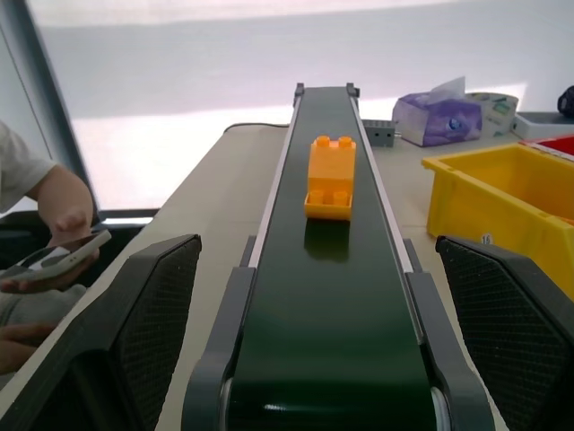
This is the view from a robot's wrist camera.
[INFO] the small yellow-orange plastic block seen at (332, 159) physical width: 25 millimetres
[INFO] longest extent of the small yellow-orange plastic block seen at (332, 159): 45 millimetres
